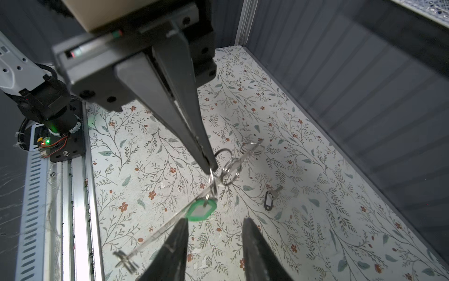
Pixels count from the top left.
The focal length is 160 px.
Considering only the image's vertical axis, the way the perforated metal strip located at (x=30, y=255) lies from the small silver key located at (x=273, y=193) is down.
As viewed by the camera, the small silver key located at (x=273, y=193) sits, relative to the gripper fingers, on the right.
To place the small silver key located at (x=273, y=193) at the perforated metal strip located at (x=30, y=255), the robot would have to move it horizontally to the left in the image.
